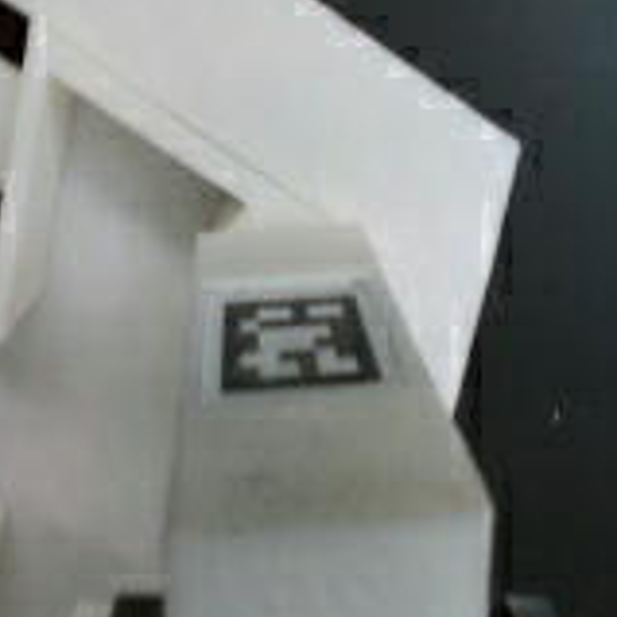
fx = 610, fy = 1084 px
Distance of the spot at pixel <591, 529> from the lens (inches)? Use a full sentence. Relative to the camera, the spot at pixel <591, 529> sits at a depth of 6.5 inches.
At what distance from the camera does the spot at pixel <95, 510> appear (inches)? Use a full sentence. The spot at pixel <95, 510> appears at a camera distance of 5.9 inches.
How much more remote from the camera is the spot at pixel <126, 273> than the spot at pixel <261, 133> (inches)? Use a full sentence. The additional distance from the camera to the spot at pixel <126, 273>, beyond the spot at pixel <261, 133>, is 1.1 inches.
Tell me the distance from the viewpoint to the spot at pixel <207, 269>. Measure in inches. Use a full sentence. The photo places the spot at pixel <207, 269> at a depth of 4.1 inches.
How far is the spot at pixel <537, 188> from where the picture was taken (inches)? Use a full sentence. The z-distance from the camera to the spot at pixel <537, 188> is 6.0 inches.
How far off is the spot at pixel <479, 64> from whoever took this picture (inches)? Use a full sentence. In this image, the depth of the spot at pixel <479, 64> is roughly 5.7 inches.
